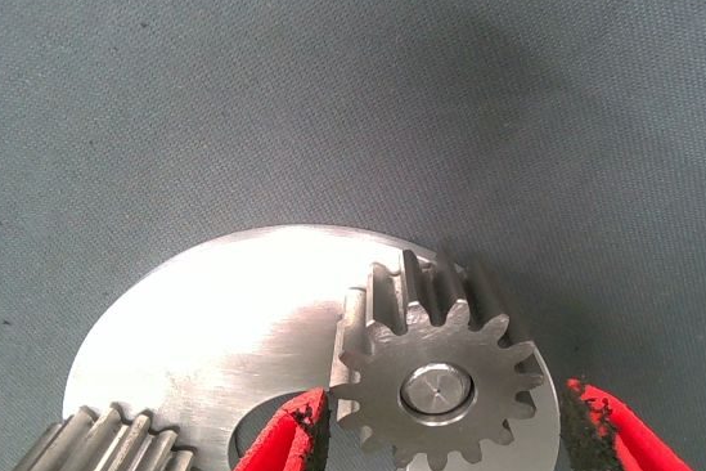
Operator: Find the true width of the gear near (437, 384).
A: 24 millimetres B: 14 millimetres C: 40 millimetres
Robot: C
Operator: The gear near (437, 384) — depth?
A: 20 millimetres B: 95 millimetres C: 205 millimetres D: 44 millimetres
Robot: B
